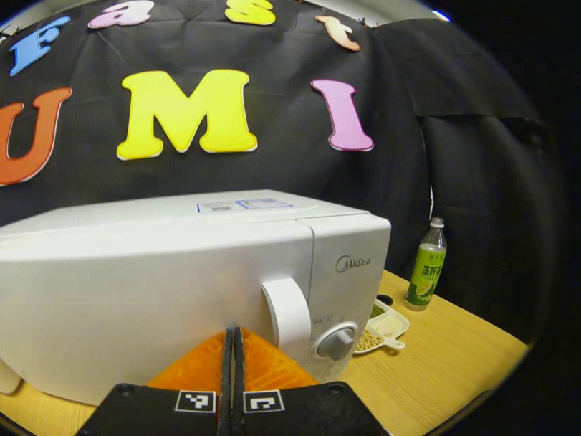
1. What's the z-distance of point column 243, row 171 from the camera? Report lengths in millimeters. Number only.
540
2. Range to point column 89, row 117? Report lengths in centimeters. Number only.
33.0
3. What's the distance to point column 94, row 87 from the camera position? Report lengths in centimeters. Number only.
31.9
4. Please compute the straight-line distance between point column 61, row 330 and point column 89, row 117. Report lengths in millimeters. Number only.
548
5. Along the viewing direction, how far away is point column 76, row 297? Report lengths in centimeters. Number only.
7.7
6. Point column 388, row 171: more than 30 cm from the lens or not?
yes
